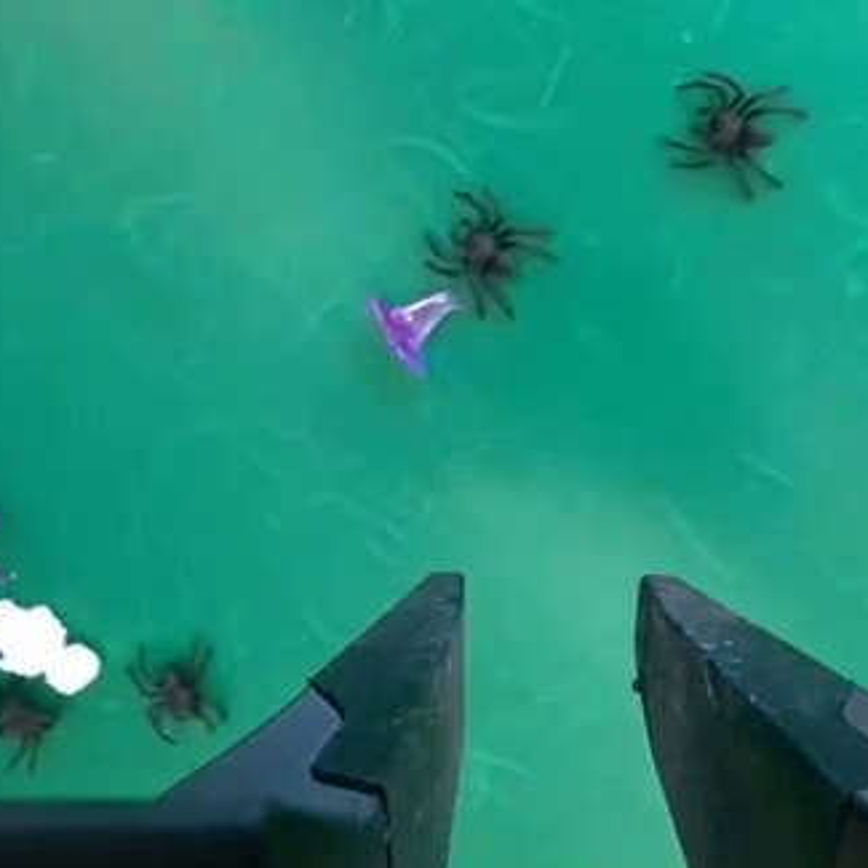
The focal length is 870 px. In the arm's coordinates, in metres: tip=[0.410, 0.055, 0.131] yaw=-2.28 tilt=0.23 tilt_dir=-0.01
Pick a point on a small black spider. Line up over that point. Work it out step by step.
Small black spider: pixel (727, 134)
Spot straight below the gripper: (601, 462)
Offset right in the image ≈ 0.029 m
Offset up in the image ≈ 0.084 m
Image right, in the arm's axes = (cos(yaw), sin(yaw)) = (cos(-2.28), sin(-2.28)) = (-0.651, -0.759)
Image up, in the arm's axes = (-sin(yaw), cos(yaw)) = (0.759, -0.651)
Move = offset right × image right + offset up × image up = 0.029 × (-0.651, -0.759) + 0.084 × (0.759, -0.651) = (0.045, -0.077) m
Target = tip + move = (0.410, 0.055) + (0.045, -0.077) = (0.455, -0.022) m
Length of the move = √(0.045² + (-0.077)²) = 0.089 m
Lined up before the move (within 0.02 m)? 0.089 ≥ 0.02, so no
